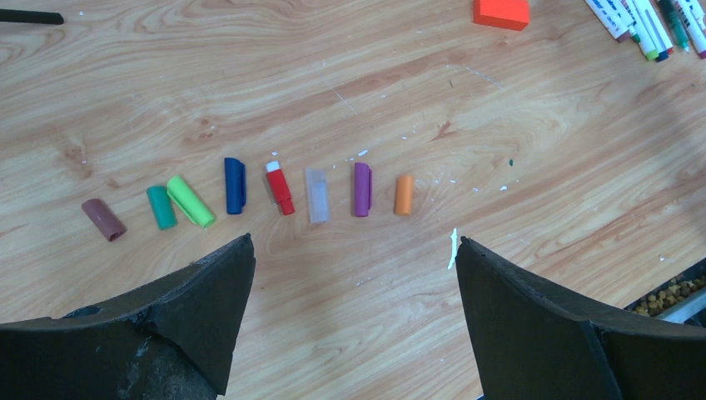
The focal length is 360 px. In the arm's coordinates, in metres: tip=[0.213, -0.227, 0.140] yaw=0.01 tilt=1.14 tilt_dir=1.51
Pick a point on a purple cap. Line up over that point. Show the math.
Purple cap: at (364, 172)
Spot straight below the gripper: (329, 266)
Error right in the image ≈ 0.024 m
Error up in the image ≈ 0.071 m
Image right, in the arm's axes = (cos(yaw), sin(yaw)) = (cos(0.01), sin(0.01)) = (1.000, 0.010)
Image up, in the arm's axes = (-sin(yaw), cos(yaw)) = (-0.010, 1.000)
Move = error right · image right + error up · image up = 0.024 · (1.000, 0.010) + 0.071 · (-0.010, 1.000) = (0.023, 0.071) m
Target = tip + move = (0.213, -0.227) + (0.023, 0.071) = (0.236, -0.156) m
Length of the move = √(0.023² + 0.071²) = 0.075 m
Already lined up (within 0.02 m)? 0.075 ≥ 0.02, so no
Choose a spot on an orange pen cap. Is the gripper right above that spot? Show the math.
Orange pen cap: at (405, 181)
Spot straight below the gripper: (329, 266)
Error right in the image ≈ 0.058 m
Error up in the image ≈ 0.067 m
Image right, in the arm's axes = (cos(yaw), sin(yaw)) = (cos(0.01), sin(0.01)) = (1.000, 0.010)
Image up, in the arm's axes = (-sin(yaw), cos(yaw)) = (-0.010, 1.000)
Move = error right · image right + error up · image up = 0.058 · (1.000, 0.010) + 0.067 · (-0.010, 1.000) = (0.057, 0.068) m
Target = tip + move = (0.213, -0.227) + (0.057, 0.068) = (0.270, -0.159) m
Length of the move = √(0.057² + 0.068²) = 0.089 m
Lined up (within 0.02 m)? 0.089 ≥ 0.02, so no
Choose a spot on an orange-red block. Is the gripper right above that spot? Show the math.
Orange-red block: at (501, 18)
Spot straight below the gripper: (329, 266)
Error right in the image ≈ 0.149 m
Error up in the image ≈ 0.227 m
Image right, in the arm's axes = (cos(yaw), sin(yaw)) = (cos(0.01), sin(0.01)) = (1.000, 0.010)
Image up, in the arm's axes = (-sin(yaw), cos(yaw)) = (-0.010, 1.000)
Move = error right · image right + error up · image up = 0.149 · (1.000, 0.010) + 0.227 · (-0.010, 1.000) = (0.147, 0.228) m
Target = tip + move = (0.213, -0.227) + (0.147, 0.228) = (0.360, 0.001) m
Length of the move = √(0.147² + 0.228²) = 0.271 m
Lined up (within 0.02 m)? 0.271 ≥ 0.02, so no
